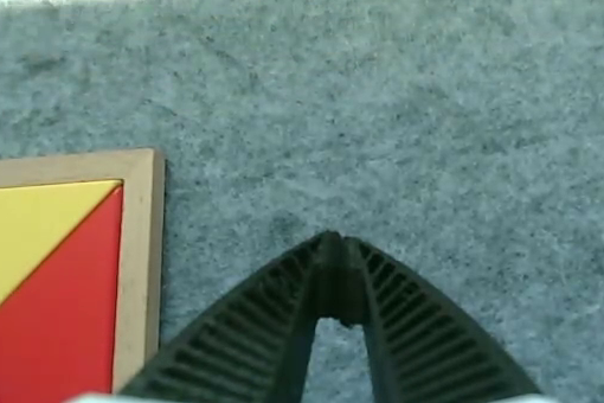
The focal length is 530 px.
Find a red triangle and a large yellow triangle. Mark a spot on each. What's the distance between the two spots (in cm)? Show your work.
Red triangle: pixel (50, 336), depth ≈ 15.9 cm
Large yellow triangle: pixel (26, 218), depth ≈ 16.8 cm
Difference across the image ≈ 3.6 cm
Depth difference = 16.8 - 15.9 = 0.9 cm
Straight-line distance = sqrt(difference across the image^2 + depth difference^2) = sqrt(3.6^2 + 0.9^2) = 3.7 cm
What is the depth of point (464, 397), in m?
0.08
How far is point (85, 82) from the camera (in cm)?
18.9
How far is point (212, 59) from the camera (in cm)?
18.8
